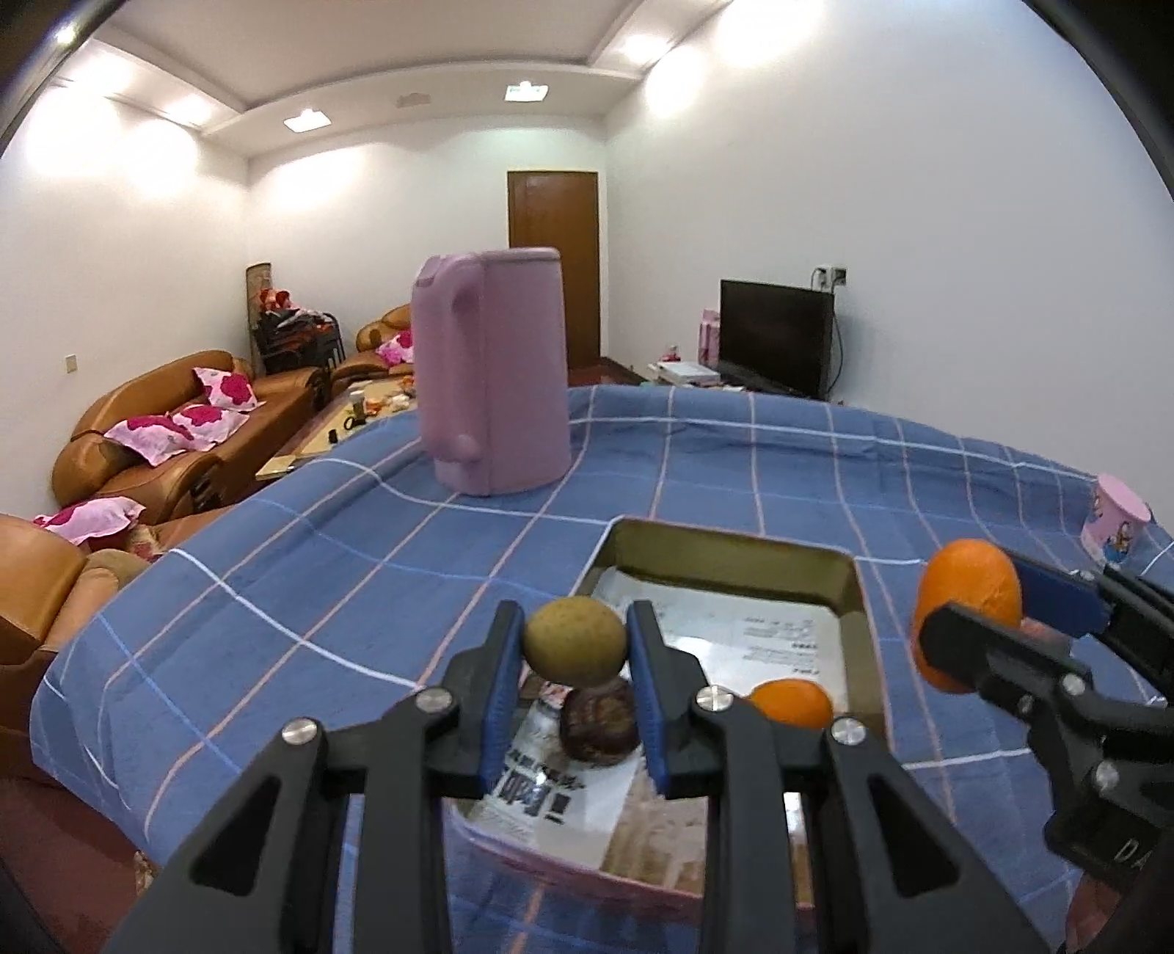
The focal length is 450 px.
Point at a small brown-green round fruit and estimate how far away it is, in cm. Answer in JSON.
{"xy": [577, 643], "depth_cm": 10.5}
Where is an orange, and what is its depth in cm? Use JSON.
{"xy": [800, 704], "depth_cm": 15.8}
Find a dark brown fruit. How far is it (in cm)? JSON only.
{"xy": [596, 723], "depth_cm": 16.5}
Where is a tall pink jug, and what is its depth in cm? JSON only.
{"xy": [486, 316], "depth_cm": 32.9}
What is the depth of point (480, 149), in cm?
321.4
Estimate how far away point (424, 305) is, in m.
0.277
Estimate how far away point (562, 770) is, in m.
0.166
